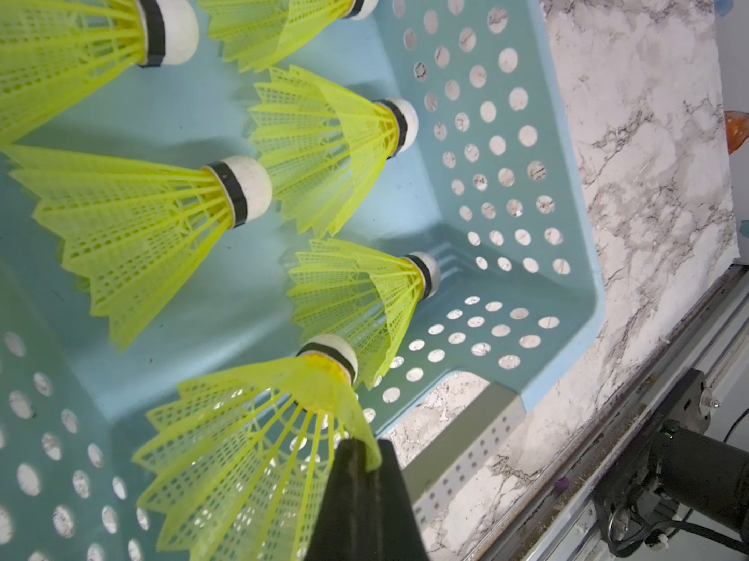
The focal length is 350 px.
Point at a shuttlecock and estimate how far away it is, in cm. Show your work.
Location: (327, 137)
Edge pixels: (251, 135), (379, 174)
Size in the image = √((379 - 251)² + (174 - 135)²) = 134 px
True size ≈ 6.2 cm
Distance = focal length × true size / size in the image = 350 × 6.2 / 134 = 16.2 cm
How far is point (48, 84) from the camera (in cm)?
10.8
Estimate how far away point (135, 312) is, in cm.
11.8
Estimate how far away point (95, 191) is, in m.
0.11
